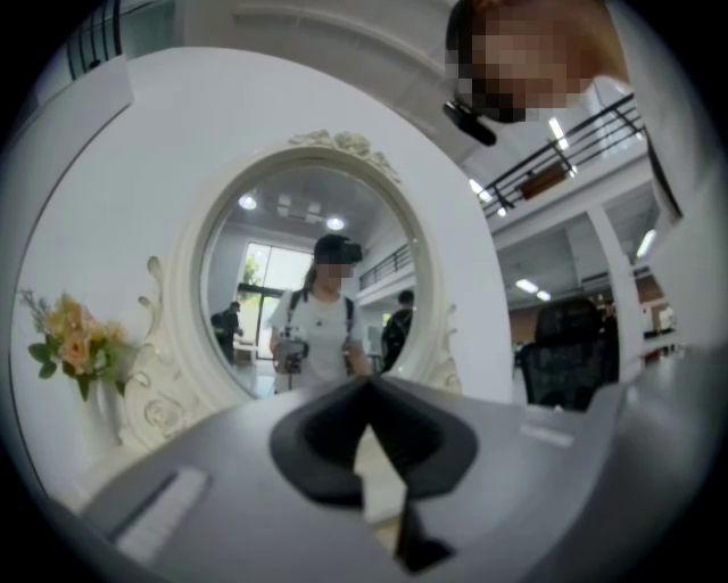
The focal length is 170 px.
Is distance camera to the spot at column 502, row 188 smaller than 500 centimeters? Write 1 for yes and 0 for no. 1
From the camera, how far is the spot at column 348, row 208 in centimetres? roughly 39 centimeters
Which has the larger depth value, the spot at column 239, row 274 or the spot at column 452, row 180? the spot at column 452, row 180
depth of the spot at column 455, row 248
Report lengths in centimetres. roughly 50 centimeters
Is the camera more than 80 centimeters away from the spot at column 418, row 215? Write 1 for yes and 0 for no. 0
